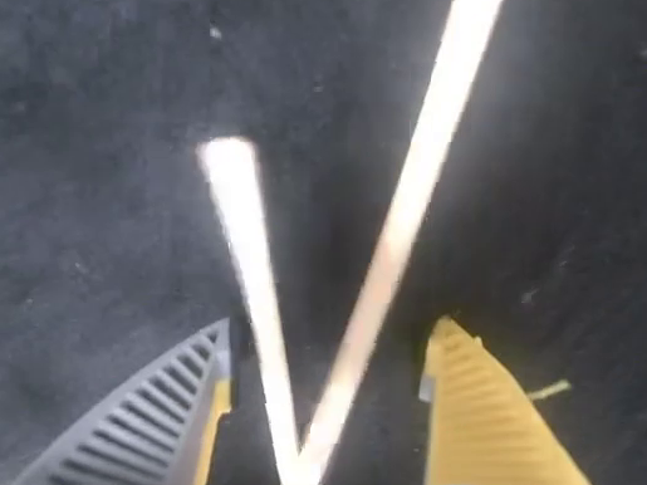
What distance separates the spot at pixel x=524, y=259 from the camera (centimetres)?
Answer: 11.6 cm
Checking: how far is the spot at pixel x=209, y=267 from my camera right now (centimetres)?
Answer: 11.7 cm
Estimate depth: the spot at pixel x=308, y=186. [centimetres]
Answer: 10.8 cm
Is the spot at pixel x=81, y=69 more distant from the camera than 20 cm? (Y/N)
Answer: N
